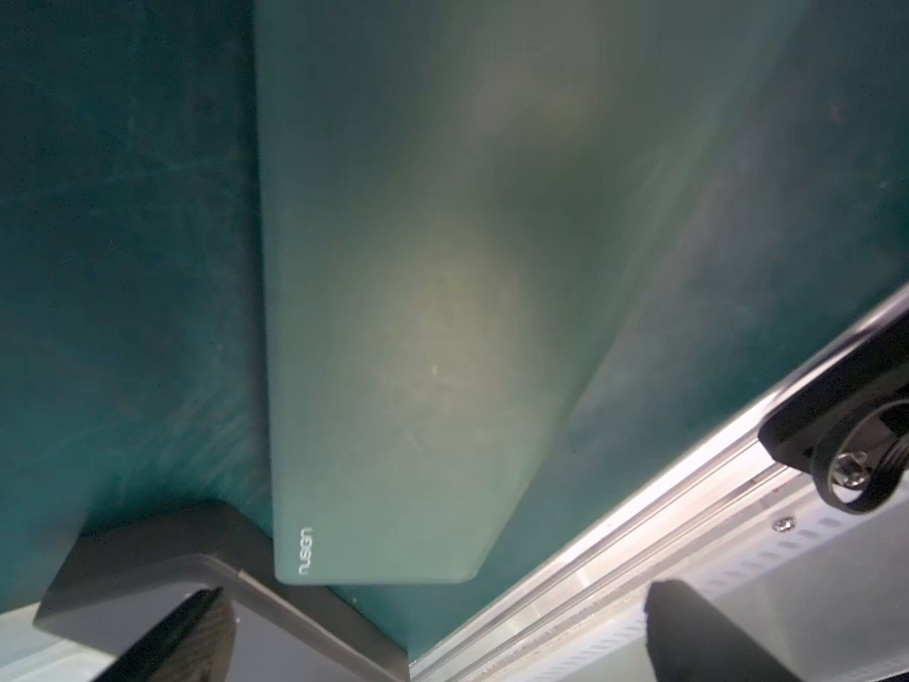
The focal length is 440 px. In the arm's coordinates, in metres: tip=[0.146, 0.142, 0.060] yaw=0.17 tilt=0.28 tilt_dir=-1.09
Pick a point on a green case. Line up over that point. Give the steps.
Green case: at (400, 304)
Where the gripper would land: (421, 483)
Error right in the picture ≈ -0.003 m
Error up in the picture ≈ 0.054 m
Picture right, in the arm's axes = (cos(yaw), sin(yaw)) = (cos(0.17), sin(0.17)) = (0.986, 0.169)
Picture up, in the arm's axes = (-sin(yaw), cos(yaw)) = (-0.169, 0.986)
Move = error right * picture right + error up * picture up = -0.003 * (0.986, 0.169) + 0.054 * (-0.169, 0.986) = (-0.012, 0.053) m
Goal = tip + move = (0.146, 0.142) + (-0.012, 0.053) = (0.134, 0.195) m
Distance to move = sqrt((-0.012)^2 + 0.053^2) = 0.054 m
Lined up before moving (within 0.02 m)? 0.054 >= 0.02, so no
